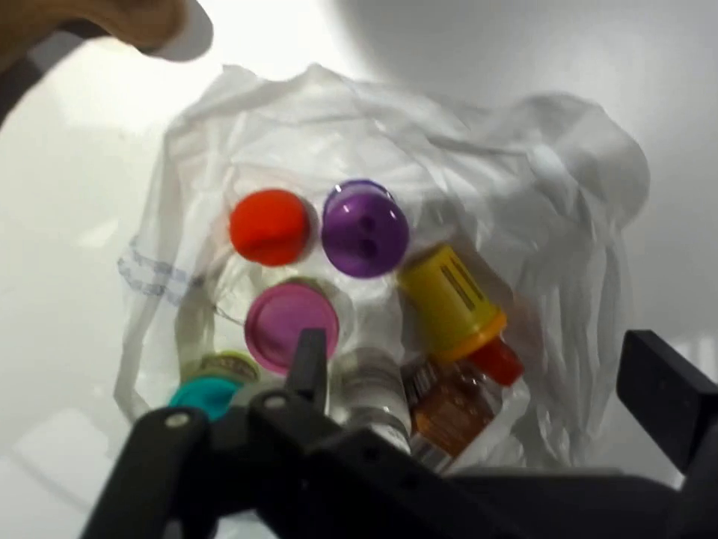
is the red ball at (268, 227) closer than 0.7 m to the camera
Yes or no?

Yes.

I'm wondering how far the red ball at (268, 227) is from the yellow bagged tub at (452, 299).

Just about 10.9 cm.

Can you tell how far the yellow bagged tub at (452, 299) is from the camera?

That's 30.4 cm.

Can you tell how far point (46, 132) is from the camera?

Maybe 31.9 cm.

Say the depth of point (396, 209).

Its depth is about 27.9 cm.

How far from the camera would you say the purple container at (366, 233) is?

Around 27.8 cm.

